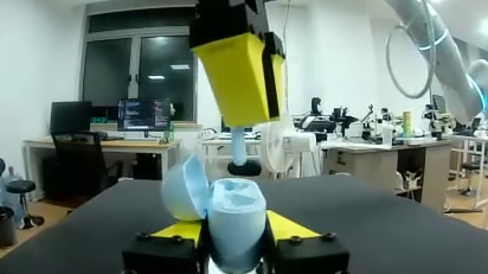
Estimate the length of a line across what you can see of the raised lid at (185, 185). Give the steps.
Physical span ≈ 2.9 cm
Endpoints: (185, 160), (185, 220)
Apparent span = 220 - 160 = 60 px
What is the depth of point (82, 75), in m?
2.675
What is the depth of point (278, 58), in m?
0.130
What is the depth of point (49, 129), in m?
2.209
